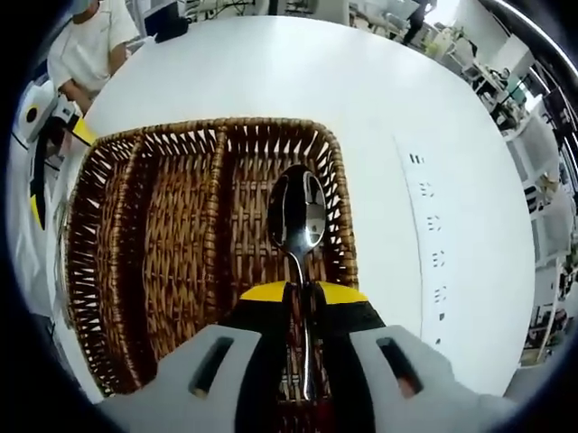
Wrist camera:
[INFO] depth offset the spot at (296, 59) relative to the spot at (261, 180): 9 cm
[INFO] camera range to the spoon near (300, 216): 12 cm
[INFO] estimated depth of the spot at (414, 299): 15 cm
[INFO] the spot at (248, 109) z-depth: 20 cm
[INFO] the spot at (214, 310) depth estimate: 10 cm
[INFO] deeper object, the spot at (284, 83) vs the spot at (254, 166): The spot at (284, 83)
